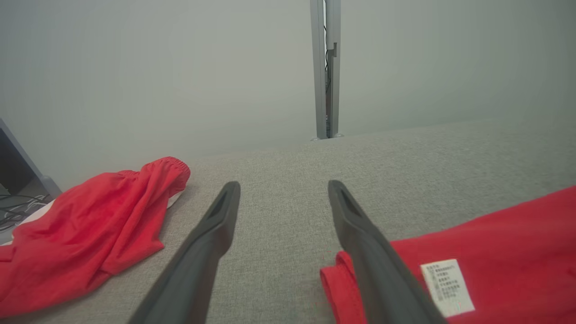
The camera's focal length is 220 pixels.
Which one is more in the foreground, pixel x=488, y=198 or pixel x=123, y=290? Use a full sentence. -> In this photo, of pixel x=488, y=198 and pixel x=123, y=290, the one closer to the camera is pixel x=123, y=290.
